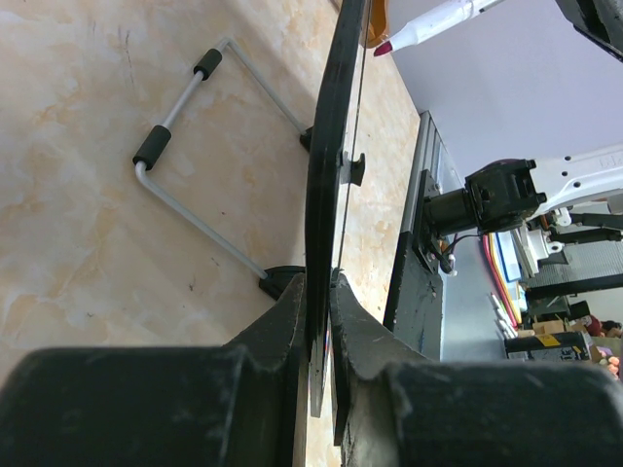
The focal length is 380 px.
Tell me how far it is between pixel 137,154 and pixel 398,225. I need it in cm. 35.8
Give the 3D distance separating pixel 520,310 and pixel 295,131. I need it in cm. 88.2
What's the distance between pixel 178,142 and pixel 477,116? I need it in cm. 70.0
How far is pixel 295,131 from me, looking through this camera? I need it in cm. 33.9
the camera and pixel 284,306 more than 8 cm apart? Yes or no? Yes.
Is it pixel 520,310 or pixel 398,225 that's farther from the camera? pixel 520,310
